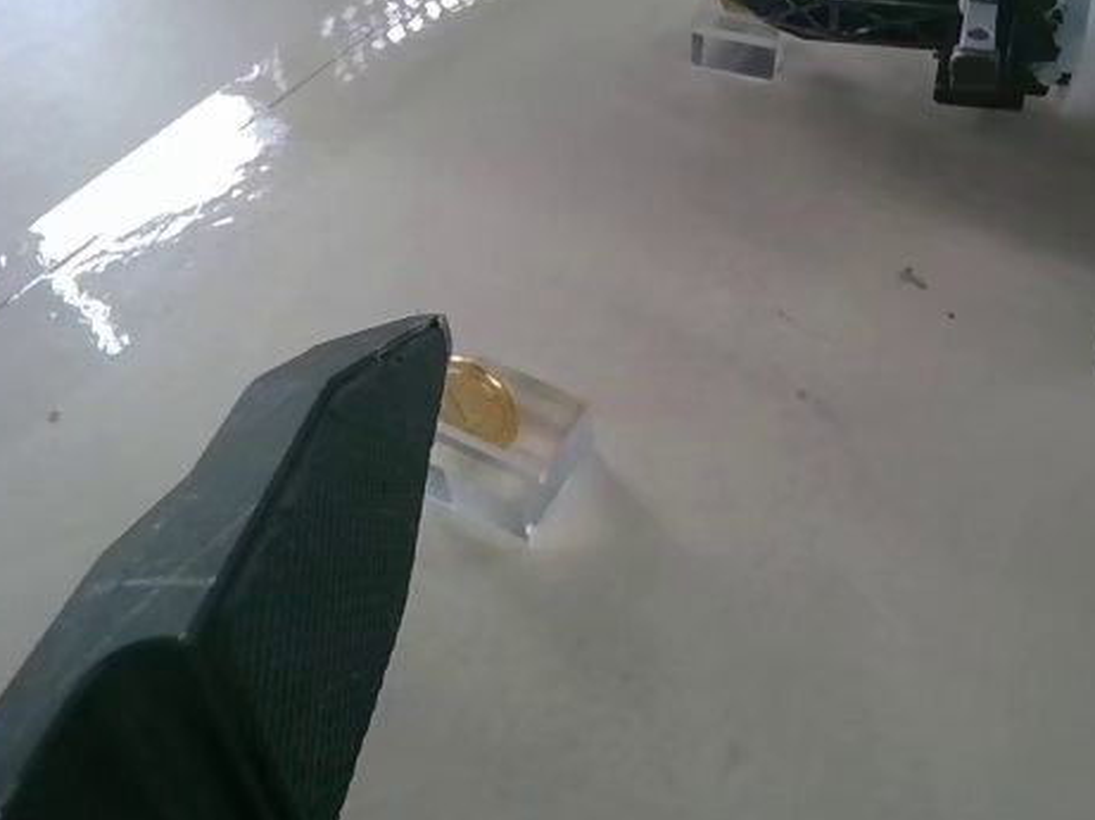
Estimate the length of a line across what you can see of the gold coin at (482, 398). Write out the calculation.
Actual size ≈ 1.2 cm
Opposite edges: (467, 430), (494, 377)
Size in the image = √((494 − 467)² + (430 − 377)²) = 59 px
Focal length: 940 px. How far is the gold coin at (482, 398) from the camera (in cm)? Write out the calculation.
Depth = focal length × actual size / size in the image = 940 × 1.2 / 59 = 19.1 cm
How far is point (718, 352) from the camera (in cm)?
22.6
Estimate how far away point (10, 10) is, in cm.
33.0
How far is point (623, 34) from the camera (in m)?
0.31
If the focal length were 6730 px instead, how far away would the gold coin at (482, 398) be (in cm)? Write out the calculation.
Depth = focal length × actual size / size in the image = 6730 × 1.2 / 59 = 136.9 cm
